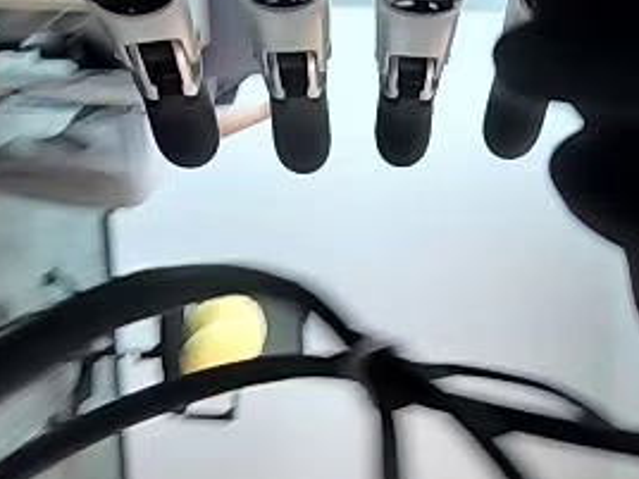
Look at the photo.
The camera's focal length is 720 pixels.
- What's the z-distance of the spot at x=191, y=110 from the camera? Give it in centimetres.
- Around 17.2 centimetres.
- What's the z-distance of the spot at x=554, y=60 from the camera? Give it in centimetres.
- Around 6.8 centimetres.
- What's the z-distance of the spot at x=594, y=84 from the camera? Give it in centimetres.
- Around 6.4 centimetres.
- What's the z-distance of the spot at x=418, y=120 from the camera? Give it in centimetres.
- Around 19.5 centimetres.
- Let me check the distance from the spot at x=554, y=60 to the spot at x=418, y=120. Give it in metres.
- Somewhere around 0.128 metres.
